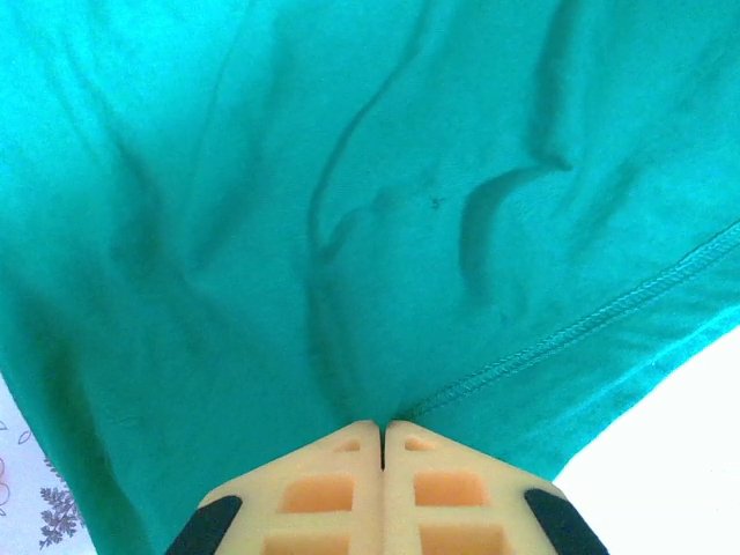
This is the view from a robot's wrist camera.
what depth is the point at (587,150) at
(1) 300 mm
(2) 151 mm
(2)
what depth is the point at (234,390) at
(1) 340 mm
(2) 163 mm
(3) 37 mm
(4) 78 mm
(2)
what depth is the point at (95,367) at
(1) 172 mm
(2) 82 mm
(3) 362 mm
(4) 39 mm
(1)
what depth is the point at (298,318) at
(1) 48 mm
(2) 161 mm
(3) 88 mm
(2)
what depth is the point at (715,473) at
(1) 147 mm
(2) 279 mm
(1)
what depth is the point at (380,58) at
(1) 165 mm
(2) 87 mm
(1)
